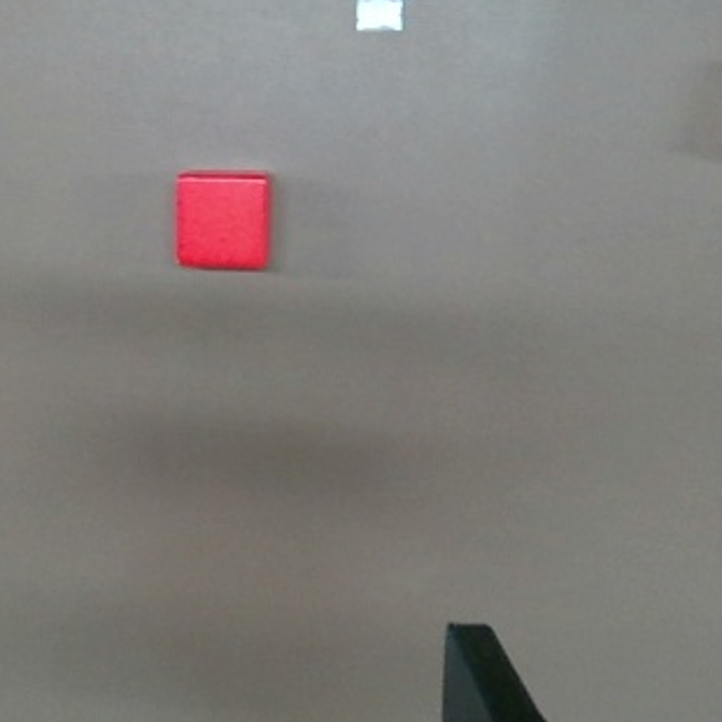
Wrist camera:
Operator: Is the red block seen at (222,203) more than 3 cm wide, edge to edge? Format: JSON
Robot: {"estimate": true}
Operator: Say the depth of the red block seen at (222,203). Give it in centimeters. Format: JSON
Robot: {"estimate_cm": 47.2}
